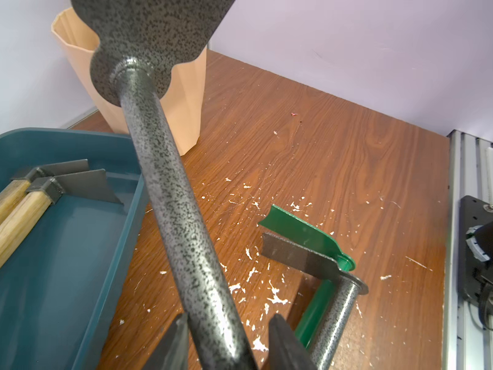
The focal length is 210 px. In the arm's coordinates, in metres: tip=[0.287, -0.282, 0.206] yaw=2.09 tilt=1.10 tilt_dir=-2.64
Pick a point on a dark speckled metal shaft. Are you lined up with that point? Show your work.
Dark speckled metal shaft: at (220, 339)
Where the gripper would land, going straight down: (226, 319)
Gap right in the image ≈ -0.003 m
Gap up in the image ≈ -0.009 m
Image right, in the arm's axes = (cos(yaw), sin(yaw)) = (cos(2.09), sin(2.09)) = (-0.496, 0.868)
Image up, in the arm's axes = (-sin(yaw), cos(yaw)) = (-0.868, -0.496)
Move = gap right × image right + gap up × image up = -0.003 × (-0.496, 0.868) + (-0.009) × (-0.868, -0.496) = (0.009, 0.002) m
Target = tip + move = (0.287, -0.282) + (0.009, 0.002) = (0.296, -0.280) m
Length of the move = √(0.009² + 0.002²) = 0.009 m
Lined up (within 0.02 m)? 0.009 < 0.02, so yes
